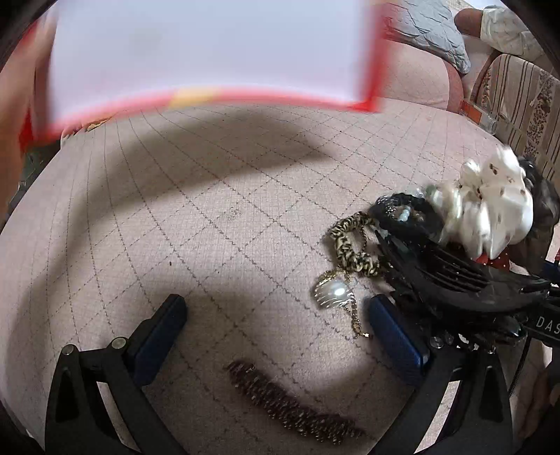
How far does the surface at x=446, y=142 lie from the point of view of this shot? Tell me briefly.

Looks like 25.0cm.

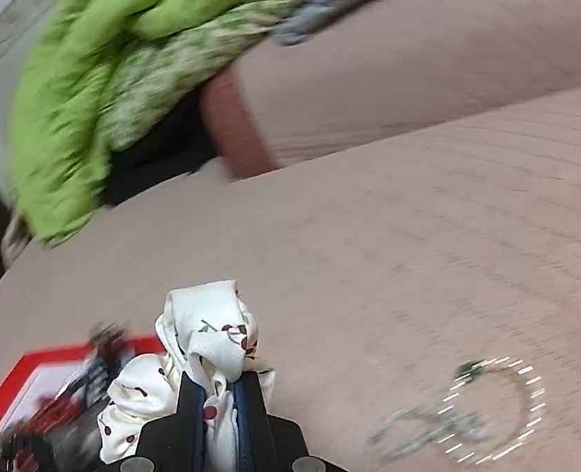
How far does the surface at x=246, y=381 lie from the point of view of this shot? Tell me briefly.

Looks like 10.7cm.

